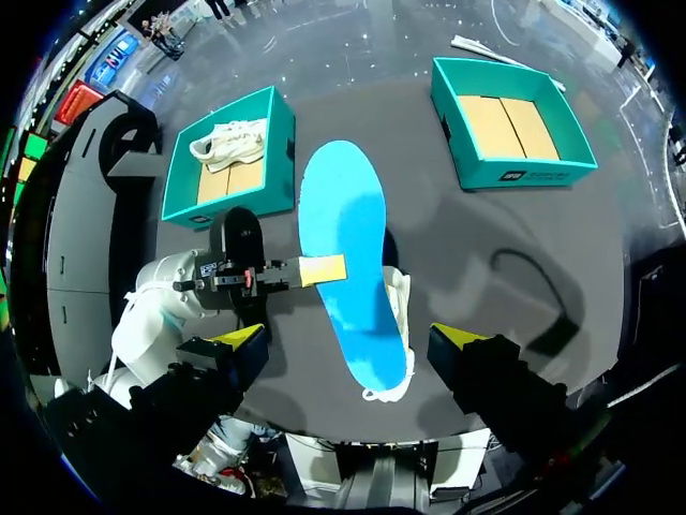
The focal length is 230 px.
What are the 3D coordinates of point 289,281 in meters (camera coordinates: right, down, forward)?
(-0.051, 0.030, 0.194)

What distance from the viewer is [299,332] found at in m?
0.497

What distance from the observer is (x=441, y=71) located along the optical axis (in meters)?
0.357

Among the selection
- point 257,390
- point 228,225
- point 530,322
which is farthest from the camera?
point 257,390

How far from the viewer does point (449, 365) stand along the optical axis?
3.34 inches

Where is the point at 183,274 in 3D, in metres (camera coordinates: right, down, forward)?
(-0.205, 0.034, 0.229)

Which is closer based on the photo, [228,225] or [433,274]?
[228,225]

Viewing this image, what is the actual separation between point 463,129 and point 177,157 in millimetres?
768

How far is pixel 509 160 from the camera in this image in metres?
0.309

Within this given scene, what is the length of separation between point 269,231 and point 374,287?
1.368 feet

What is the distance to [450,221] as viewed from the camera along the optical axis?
45.6 cm

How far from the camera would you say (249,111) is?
0.503 meters

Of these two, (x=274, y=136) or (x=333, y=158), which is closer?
(x=333, y=158)

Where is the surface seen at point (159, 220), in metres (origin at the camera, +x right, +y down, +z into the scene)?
(-0.758, -0.106, 0.675)

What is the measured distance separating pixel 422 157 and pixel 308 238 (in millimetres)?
398

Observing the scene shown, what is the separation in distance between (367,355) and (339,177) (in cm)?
17.5

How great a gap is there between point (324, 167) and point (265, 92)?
42.7 centimetres

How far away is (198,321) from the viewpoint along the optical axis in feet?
1.871

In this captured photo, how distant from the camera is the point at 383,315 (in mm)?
196

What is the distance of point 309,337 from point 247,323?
7.05 inches

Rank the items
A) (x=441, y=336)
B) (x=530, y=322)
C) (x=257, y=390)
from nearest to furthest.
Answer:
1. (x=441, y=336)
2. (x=530, y=322)
3. (x=257, y=390)

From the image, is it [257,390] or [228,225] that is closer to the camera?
[228,225]

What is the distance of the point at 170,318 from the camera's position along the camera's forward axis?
24.4 centimetres
